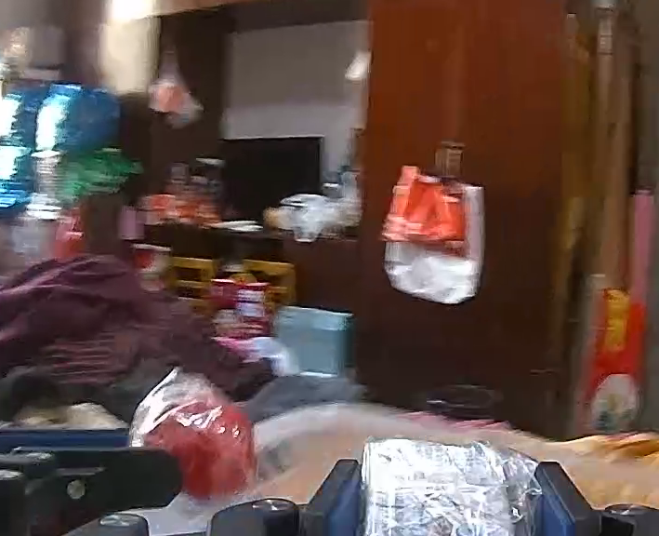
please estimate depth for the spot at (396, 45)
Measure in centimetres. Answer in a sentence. Seen from the camera, the spot at (396, 45) lies at a depth of 259 centimetres.
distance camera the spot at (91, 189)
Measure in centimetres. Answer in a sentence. Measured from the camera, the spot at (91, 189) is 312 centimetres away.
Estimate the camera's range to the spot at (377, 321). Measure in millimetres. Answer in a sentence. The spot at (377, 321) has a depth from the camera of 2717 millimetres.
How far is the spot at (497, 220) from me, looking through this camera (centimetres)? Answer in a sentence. The spot at (497, 220) appears at a camera distance of 244 centimetres.
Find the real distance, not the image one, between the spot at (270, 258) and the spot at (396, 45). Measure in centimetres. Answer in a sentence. The 3D distance between the spot at (270, 258) and the spot at (396, 45) comes to 104 centimetres.
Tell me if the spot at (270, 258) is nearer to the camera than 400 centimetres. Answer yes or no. Yes.
